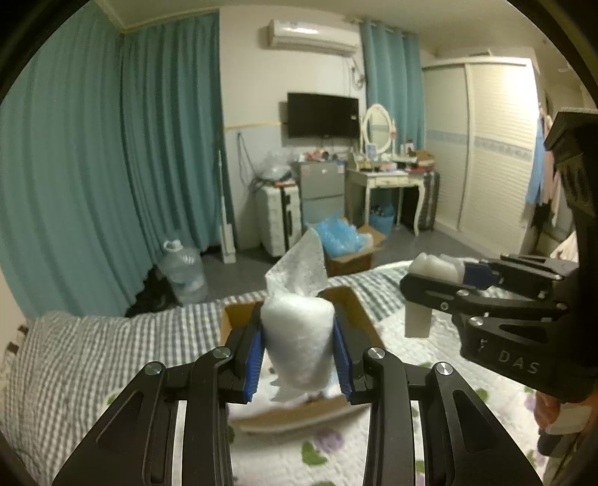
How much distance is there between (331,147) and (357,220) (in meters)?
0.747

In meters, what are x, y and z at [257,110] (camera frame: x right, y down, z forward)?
(-0.336, -1.223, 1.709)

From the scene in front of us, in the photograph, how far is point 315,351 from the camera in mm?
96

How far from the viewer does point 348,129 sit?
195.8cm

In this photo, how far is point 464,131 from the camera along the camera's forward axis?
166.8 centimetres

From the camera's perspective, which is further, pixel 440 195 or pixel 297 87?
pixel 440 195

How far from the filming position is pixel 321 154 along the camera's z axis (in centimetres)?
180.3

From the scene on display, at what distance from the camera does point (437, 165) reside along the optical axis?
216.4cm

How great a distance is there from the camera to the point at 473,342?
7.5cm

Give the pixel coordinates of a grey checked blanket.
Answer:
[93,348]

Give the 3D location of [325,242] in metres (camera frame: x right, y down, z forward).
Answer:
(0.199, -0.060, 1.566)

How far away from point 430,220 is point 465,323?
264.6cm

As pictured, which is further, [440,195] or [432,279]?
[440,195]

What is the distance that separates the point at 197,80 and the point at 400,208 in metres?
2.472

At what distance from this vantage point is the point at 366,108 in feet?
6.369

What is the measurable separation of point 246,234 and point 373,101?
1871 mm

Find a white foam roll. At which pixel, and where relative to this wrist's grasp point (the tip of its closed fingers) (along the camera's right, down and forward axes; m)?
(297, 337), offset (0.001, 0.002, -0.036)

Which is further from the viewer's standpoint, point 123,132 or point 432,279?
point 123,132

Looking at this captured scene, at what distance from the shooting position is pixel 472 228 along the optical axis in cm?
189.6
